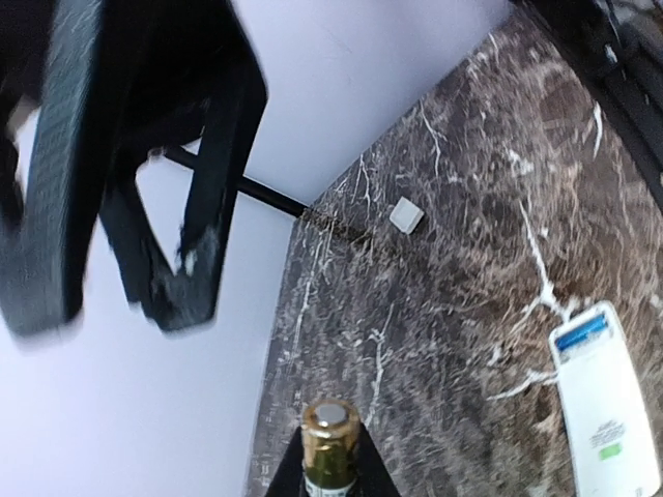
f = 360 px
* **nearest to cam (the spot at (x=301, y=142)|the spot at (x=347, y=26)):** the spot at (x=347, y=26)
* **line length the spot at (x=240, y=392) to the spot at (x=347, y=26):** 742 mm
* **Distance (the spot at (x=469, y=26), the spot at (x=269, y=191)):** 646 mm
* **measured distance the spot at (x=236, y=259) to the spot at (x=301, y=142):** 315 mm
* **excess range of the spot at (x=469, y=26) relative to the spot at (x=516, y=205):** 191 mm
